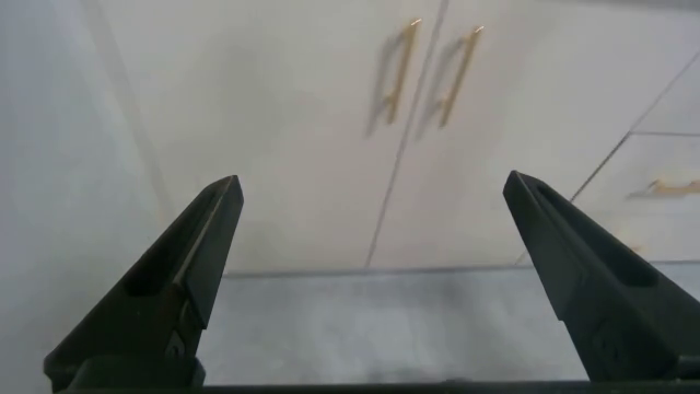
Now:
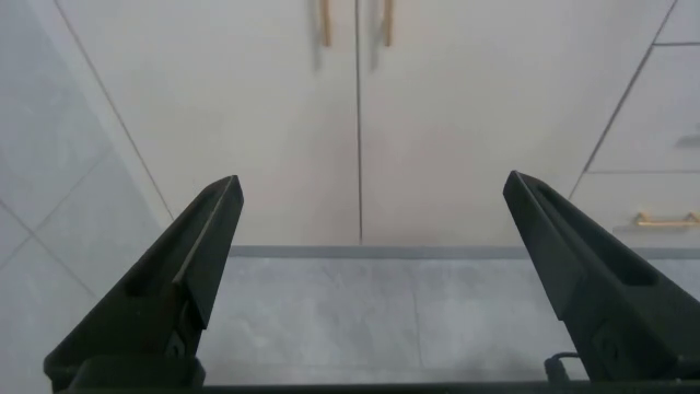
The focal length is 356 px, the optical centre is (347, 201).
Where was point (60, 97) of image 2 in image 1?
[103, 162]
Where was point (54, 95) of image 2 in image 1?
[100, 162]
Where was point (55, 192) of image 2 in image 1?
[103, 261]
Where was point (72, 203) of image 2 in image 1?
[114, 266]
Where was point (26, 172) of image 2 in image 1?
[85, 251]
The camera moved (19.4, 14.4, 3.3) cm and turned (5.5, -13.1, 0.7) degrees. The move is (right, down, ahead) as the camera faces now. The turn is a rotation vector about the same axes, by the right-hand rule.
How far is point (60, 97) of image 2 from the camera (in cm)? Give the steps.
In image 1: (103, 162)
Lens distortion: small
With the camera's turn undone = (103, 162) rotated by (-5.5, 13.1, -0.7) degrees = (209, 201)
Shift in x = 209 - 60 = 149 px
Pixels from centre = 209 - 347 = -138 px
Depth = (focal length * move right - pixels from centre * move ahead) / shift = (356 * 19.4 - (-138) * 3.3) / 149 = (6906.4 - (-455.4)) / 149 = 7361.8 / 149 = 49.4 cm
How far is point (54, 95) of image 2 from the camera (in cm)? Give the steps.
In image 1: (100, 162)
Lens distortion: small
With the camera's turn undone = (100, 162) rotated by (-5.5, 13.1, -0.7) degrees = (206, 201)
Shift in x = 206 - 54 = 152 px
Pixels from centre = 206 - 347 = -141 px
Depth = (focal length * move right - pixels from centre * move ahead) / shift = (356 * 19.4 - (-141) * 3.3) / 152 = (6906.4 - (-465.3)) / 152 = 7371.7 / 152 = 48.5 cm
